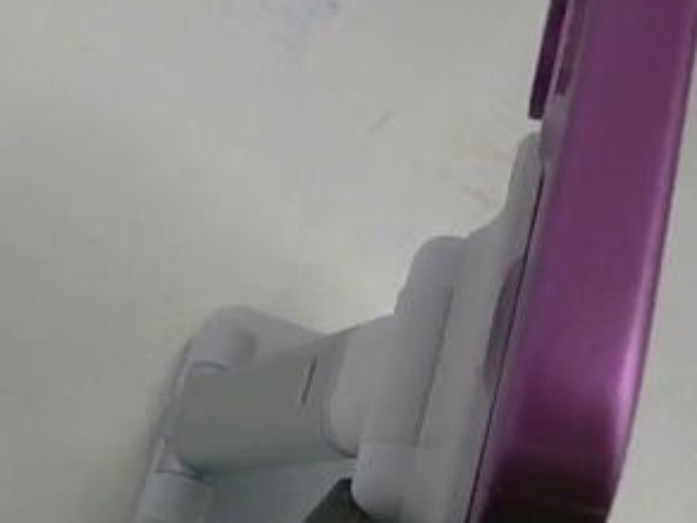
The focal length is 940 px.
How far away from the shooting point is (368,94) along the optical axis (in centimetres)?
26.8

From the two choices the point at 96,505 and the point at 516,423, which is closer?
the point at 516,423

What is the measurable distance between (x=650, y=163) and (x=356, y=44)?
21.7 centimetres

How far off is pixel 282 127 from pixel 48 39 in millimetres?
60

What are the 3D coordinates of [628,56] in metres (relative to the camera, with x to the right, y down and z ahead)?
(0.020, -0.014, 0.067)

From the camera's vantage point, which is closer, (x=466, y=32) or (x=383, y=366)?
(x=383, y=366)

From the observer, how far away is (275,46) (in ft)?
0.87

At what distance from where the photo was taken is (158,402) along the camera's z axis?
222 millimetres

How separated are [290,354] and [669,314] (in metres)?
0.14

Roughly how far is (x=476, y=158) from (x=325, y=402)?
0.441ft

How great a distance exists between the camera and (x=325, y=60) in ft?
0.88

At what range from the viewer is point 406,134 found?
0.27m

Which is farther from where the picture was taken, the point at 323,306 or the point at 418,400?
the point at 323,306

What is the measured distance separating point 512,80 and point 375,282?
0.261 ft

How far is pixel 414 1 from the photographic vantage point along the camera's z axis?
28.3cm

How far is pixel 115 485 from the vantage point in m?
0.21

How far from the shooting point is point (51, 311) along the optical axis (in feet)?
0.74

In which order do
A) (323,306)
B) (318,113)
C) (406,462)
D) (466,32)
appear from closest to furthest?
(406,462)
(323,306)
(318,113)
(466,32)

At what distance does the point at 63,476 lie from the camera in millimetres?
211

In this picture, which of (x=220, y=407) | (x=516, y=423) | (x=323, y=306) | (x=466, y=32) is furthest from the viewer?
(x=466, y=32)

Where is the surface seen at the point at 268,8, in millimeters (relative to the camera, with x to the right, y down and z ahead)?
(-21, -68, 270)

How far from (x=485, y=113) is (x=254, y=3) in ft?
0.23

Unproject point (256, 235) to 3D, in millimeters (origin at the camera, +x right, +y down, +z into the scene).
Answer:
(-23, -6, 244)
